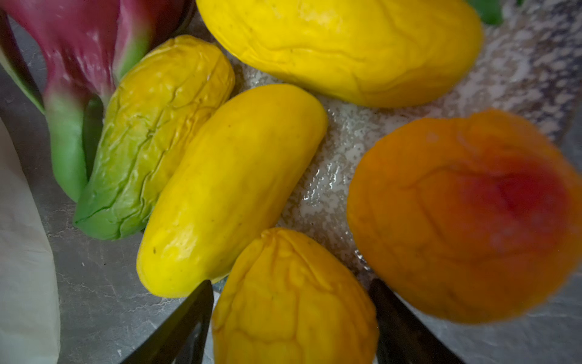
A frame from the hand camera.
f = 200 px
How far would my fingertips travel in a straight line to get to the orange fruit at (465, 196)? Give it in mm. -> 78 millimeters
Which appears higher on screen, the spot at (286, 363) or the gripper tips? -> The gripper tips
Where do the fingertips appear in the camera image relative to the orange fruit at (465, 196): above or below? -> Below
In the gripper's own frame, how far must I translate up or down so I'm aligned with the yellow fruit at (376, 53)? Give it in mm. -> Up by 92 millimeters
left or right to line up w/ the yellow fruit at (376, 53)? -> Right
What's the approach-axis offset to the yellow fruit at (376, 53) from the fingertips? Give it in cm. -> 2.4 centimeters
